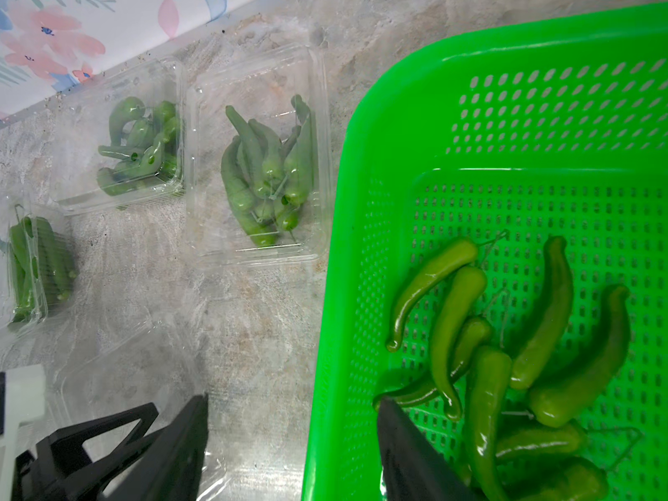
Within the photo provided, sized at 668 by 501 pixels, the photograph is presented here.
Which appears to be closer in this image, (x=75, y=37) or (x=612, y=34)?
(x=612, y=34)

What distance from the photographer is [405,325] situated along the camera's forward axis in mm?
241

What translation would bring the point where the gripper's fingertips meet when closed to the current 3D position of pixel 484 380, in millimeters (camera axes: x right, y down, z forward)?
(107, 27, 101)

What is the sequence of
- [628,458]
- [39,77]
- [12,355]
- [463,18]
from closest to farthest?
[628,458] < [463,18] < [12,355] < [39,77]

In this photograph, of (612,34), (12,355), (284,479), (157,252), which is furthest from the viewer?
(12,355)

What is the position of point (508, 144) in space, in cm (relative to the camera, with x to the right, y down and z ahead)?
(12.7, -7.3, 22.6)

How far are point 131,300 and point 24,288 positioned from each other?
126 mm

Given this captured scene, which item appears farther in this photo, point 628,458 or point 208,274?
point 208,274

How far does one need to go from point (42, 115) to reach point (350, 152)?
549mm

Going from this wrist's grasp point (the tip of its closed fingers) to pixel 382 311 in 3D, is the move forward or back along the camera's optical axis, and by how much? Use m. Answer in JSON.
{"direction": "forward", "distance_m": 0.125}

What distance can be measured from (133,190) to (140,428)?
224 mm

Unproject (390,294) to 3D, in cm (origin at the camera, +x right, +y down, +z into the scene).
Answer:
(4.4, 3.3, 23.2)

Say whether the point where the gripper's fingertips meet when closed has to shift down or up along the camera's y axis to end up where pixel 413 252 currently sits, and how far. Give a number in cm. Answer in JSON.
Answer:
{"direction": "up", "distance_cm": 4.9}

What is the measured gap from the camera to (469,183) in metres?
0.25

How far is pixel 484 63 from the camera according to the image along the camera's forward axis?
0.566ft

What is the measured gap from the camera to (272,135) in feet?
0.89

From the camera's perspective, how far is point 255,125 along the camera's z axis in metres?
0.28

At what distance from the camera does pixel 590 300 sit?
0.730ft

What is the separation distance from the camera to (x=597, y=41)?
15.8 cm

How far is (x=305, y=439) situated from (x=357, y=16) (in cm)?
39.9

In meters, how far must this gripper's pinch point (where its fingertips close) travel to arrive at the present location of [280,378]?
0.19

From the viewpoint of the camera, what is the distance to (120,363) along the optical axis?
0.31m

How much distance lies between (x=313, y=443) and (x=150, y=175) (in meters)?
0.27

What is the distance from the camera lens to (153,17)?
34.1cm

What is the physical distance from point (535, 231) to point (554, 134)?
0.212 feet

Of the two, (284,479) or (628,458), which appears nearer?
(628,458)

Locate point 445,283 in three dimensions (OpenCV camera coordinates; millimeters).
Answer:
(88, 25, 240)
